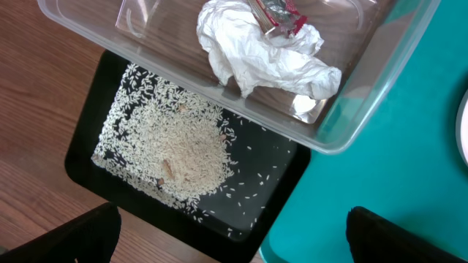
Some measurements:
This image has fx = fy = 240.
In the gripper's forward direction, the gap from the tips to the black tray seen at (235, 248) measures 148 millimetres.
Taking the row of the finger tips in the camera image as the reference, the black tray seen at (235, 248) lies below it.
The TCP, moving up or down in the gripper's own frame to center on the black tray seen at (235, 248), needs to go 211 millimetres down.
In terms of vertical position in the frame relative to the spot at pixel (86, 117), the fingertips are further down.
